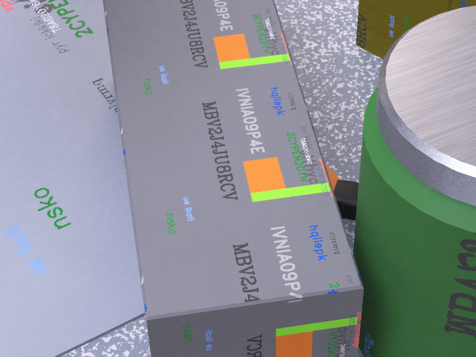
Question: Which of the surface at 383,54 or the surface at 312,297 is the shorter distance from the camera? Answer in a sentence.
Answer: I'd say the surface at 312,297.

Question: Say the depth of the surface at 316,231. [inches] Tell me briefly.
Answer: Looks like 14.0 in.

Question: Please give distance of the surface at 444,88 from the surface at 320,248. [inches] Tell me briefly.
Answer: Estimated: 2.5 in.

